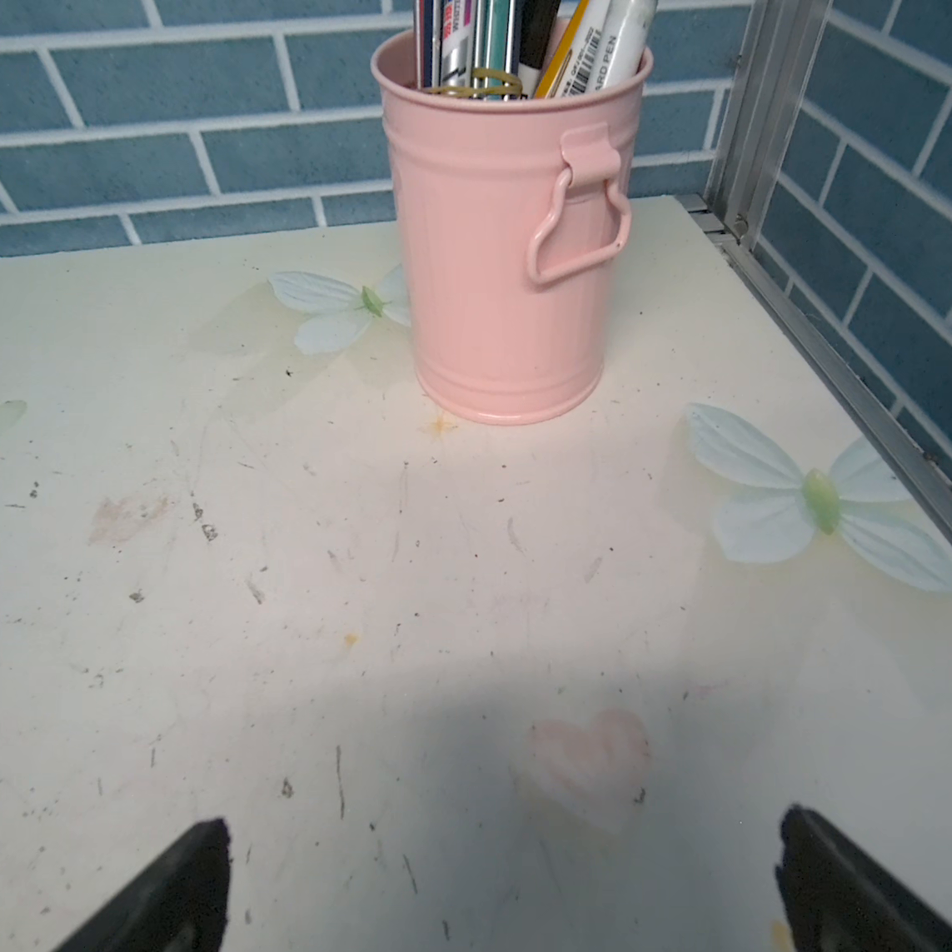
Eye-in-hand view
How far away from the viewer does the pink pen cup at pixel 504,241 sit in centimetres? Digits only.
19.1

Say the move that gets the fingers lined up with the pink pen cup at pixel 504,241. Give it in centimetres. Digits only. Use signs: + is right and up.
0.3, 8.1

